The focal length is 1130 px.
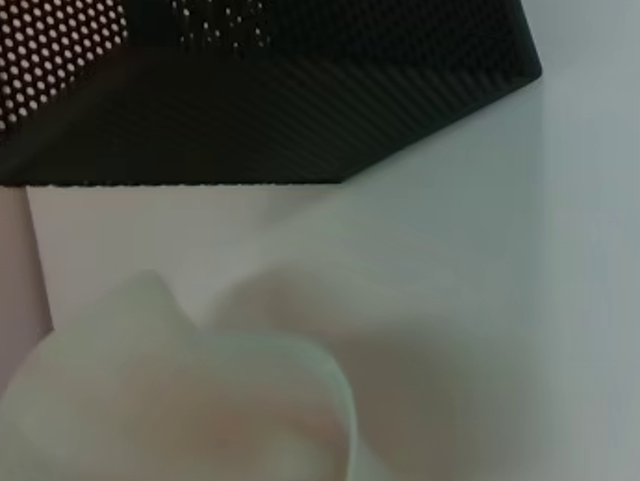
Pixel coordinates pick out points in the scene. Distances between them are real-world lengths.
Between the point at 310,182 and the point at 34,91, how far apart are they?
0.254 ft

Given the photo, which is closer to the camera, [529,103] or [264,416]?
[529,103]

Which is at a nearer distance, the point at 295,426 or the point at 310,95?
the point at 310,95

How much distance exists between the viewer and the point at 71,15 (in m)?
0.250

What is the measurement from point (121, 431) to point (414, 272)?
0.102m

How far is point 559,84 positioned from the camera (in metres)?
0.244

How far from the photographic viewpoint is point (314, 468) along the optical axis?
295mm

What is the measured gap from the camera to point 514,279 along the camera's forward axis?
0.255 meters

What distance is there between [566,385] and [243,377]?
75mm

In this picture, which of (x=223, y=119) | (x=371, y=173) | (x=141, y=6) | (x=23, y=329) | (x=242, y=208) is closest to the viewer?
(x=141, y=6)

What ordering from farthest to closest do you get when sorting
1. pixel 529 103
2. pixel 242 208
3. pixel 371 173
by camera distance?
pixel 242 208 > pixel 371 173 > pixel 529 103

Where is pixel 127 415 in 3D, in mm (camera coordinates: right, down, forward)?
(-54, 48, 318)

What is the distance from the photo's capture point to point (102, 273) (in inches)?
14.92

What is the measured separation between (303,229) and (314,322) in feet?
0.083

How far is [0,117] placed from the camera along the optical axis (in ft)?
0.762

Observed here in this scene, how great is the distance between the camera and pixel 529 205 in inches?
9.90

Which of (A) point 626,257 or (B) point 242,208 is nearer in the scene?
(A) point 626,257

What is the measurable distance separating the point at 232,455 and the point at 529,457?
0.095m

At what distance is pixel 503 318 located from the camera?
258 mm

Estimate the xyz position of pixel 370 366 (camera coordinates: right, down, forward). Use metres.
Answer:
(0.013, 0.032, 0.290)

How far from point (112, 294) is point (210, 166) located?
52 millimetres

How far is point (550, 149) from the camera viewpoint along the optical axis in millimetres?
247

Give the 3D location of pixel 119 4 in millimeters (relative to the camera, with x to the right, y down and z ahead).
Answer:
(-32, -38, 178)
